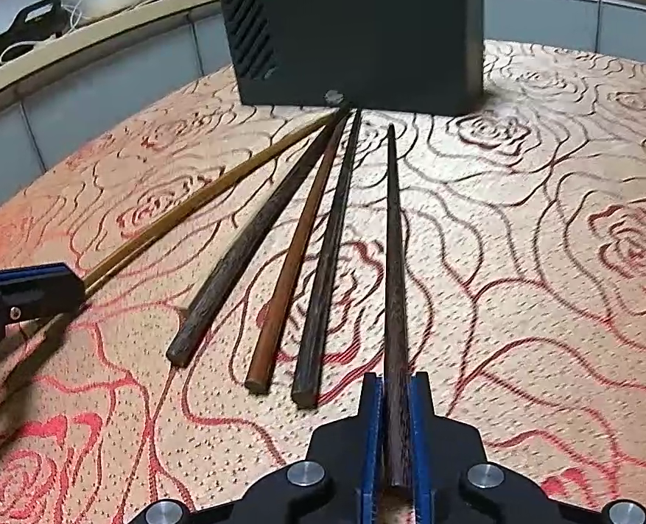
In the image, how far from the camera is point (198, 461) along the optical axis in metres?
0.126

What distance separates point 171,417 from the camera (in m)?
0.141

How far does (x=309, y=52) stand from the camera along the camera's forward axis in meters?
0.330

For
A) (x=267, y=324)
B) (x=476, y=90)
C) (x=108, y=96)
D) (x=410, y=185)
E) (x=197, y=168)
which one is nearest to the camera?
(x=267, y=324)

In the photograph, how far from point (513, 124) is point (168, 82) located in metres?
0.804

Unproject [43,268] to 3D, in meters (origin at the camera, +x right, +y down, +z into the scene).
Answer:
(-0.134, 0.002, 0.186)

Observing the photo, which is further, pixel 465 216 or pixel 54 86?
pixel 54 86

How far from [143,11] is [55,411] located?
85.1 centimetres

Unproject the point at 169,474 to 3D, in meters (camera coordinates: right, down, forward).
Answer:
(-0.050, 0.064, 0.123)

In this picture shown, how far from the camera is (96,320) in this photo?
0.187 meters

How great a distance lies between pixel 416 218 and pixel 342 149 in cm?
9.5

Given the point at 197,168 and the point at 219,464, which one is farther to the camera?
the point at 197,168

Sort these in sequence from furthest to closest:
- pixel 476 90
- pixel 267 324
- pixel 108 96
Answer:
pixel 108 96 > pixel 476 90 > pixel 267 324

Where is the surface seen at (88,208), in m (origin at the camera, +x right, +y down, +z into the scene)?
(-0.162, -0.037, 0.281)

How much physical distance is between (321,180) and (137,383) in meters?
0.146

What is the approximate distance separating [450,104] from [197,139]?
19.5 cm

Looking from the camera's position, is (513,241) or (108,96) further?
(108,96)

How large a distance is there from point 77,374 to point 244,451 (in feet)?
0.280

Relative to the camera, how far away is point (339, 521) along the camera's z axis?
6.4 cm

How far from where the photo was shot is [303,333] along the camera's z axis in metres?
0.157

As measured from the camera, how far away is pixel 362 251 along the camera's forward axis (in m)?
0.195

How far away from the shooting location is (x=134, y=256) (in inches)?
8.77

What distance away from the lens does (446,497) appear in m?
0.067
